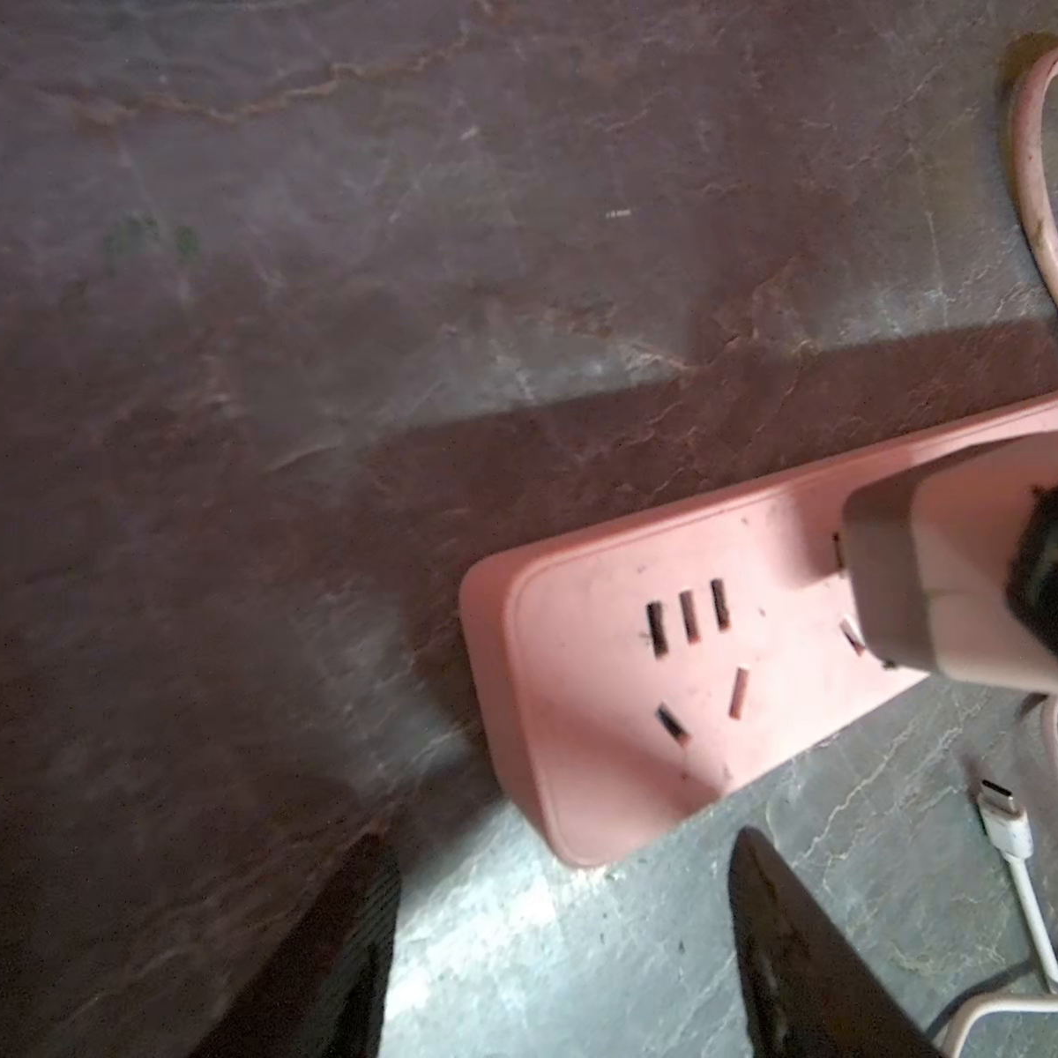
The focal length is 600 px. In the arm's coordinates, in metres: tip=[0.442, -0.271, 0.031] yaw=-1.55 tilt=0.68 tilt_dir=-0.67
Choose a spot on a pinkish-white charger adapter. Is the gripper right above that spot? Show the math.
Pinkish-white charger adapter: at (1005, 569)
Where the gripper would land: (521, 820)
Gap right in the picture: about 0.036 m
Gap up in the picture: about 0.043 m
Picture right, in the arm's axes = (cos(yaw), sin(yaw)) = (cos(-1.55), sin(-1.55)) = (0.021, -1.000)
Picture up, in the arm's axes = (-sin(yaw), cos(yaw)) = (1.000, 0.021)
Move = gap right * picture right + gap up * picture up = 0.036 * (0.021, -1.000) + 0.043 * (1.000, 0.021) = (0.044, -0.035) m
Goal = tip + move = (0.442, -0.271) + (0.044, -0.035) = (0.486, -0.306) m
Length of the move = sqrt(0.044^2 + (-0.035)^2) = 0.056 m
Lined up (within 0.02 m)? 0.056 >= 0.02, so no
